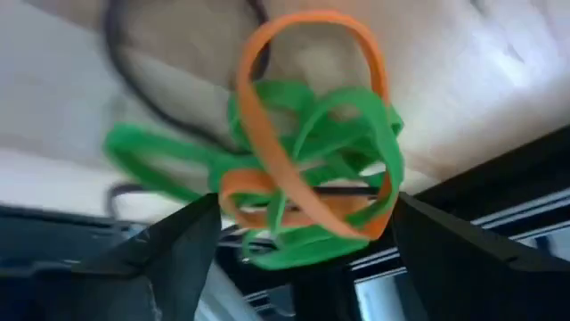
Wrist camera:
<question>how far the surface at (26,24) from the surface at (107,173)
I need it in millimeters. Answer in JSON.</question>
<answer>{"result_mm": 59}</answer>
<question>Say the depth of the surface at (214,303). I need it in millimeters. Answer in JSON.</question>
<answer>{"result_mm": 147}</answer>
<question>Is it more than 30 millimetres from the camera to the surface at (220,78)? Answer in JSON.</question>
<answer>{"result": true}</answer>
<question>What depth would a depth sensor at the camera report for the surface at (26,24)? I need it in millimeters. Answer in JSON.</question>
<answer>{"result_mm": 56}</answer>
